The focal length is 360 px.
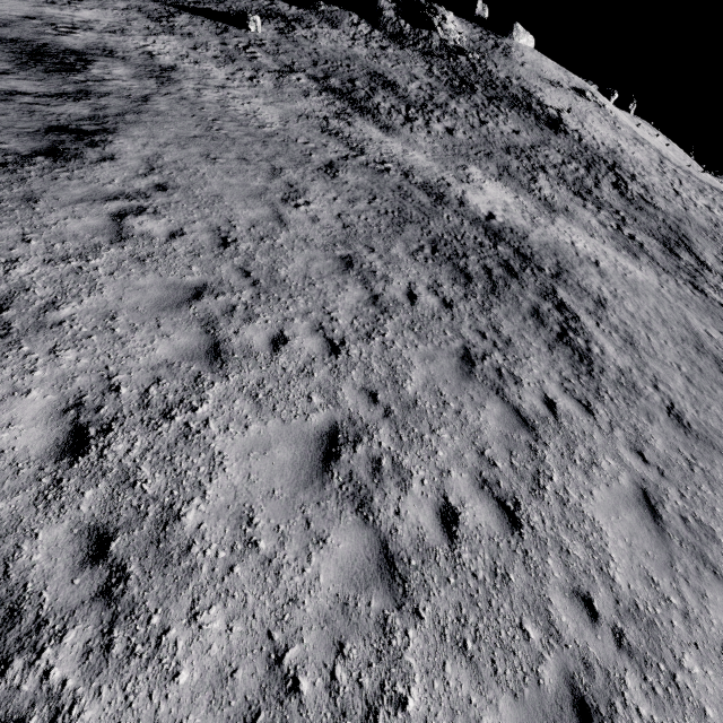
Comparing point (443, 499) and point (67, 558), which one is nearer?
point (67, 558)

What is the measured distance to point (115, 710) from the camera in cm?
287

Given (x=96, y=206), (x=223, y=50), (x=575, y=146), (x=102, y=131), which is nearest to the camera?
(x=96, y=206)

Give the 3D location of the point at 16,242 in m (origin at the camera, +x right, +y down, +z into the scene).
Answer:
(-6.22, -2.15, 6.51)

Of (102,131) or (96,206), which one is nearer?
(96,206)

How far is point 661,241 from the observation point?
22594 millimetres

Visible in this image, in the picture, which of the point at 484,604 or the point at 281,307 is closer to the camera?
the point at 484,604

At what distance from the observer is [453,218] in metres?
14.4

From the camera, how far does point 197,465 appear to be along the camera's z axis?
4516mm

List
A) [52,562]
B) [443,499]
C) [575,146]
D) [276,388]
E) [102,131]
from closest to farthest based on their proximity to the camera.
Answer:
[52,562]
[443,499]
[276,388]
[102,131]
[575,146]

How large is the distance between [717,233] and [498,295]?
28620 mm

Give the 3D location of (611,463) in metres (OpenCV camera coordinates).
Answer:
(4.82, 1.97, 6.96)

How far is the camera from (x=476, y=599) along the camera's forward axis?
4340mm

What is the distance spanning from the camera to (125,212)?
328 inches

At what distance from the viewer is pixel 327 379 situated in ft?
20.9

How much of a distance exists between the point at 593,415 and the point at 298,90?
81.2ft

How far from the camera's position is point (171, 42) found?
22250 mm

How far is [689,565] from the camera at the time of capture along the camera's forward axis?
571 cm

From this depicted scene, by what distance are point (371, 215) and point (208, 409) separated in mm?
9703

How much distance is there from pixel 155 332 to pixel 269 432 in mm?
2657

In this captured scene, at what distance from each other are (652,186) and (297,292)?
118 ft

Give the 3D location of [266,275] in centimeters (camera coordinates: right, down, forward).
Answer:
(-216, -196, 820)

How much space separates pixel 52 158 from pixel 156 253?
4665 mm
